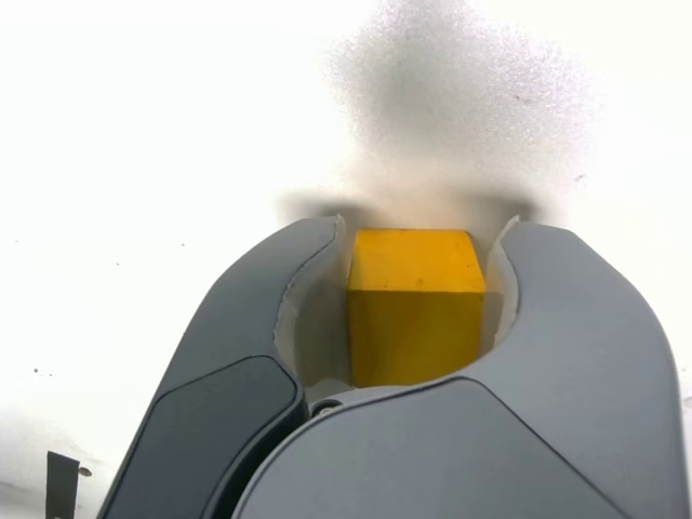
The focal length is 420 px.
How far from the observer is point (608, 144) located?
0.422ft

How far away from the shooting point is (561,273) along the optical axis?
0.082 metres

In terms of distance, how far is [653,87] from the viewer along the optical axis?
11.9 centimetres

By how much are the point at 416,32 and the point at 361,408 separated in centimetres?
10.7

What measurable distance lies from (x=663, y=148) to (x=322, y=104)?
105 millimetres

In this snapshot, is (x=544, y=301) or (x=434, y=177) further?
(x=434, y=177)

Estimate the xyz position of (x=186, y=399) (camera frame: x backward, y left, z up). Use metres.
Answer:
(-0.069, 0.026, -0.023)

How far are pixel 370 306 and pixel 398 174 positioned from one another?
4.9 cm

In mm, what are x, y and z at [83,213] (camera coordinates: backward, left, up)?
(-166, 103, 19)

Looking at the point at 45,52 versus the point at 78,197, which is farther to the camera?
the point at 78,197

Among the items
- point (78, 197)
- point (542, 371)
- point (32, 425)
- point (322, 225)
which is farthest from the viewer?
point (32, 425)

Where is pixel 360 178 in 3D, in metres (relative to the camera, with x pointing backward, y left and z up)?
(-0.145, -0.006, 0.028)

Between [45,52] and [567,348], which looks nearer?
[567,348]

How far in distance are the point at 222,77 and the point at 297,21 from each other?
0.098ft

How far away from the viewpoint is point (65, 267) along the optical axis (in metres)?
0.182

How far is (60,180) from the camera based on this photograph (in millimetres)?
160

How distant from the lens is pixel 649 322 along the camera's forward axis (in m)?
0.069

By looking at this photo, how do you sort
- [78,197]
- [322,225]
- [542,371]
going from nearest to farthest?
1. [542,371]
2. [322,225]
3. [78,197]

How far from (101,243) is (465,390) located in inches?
6.47

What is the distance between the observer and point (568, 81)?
4.78 inches

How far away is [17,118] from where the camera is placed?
150mm

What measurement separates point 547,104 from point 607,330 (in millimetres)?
83

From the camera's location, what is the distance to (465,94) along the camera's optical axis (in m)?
0.127
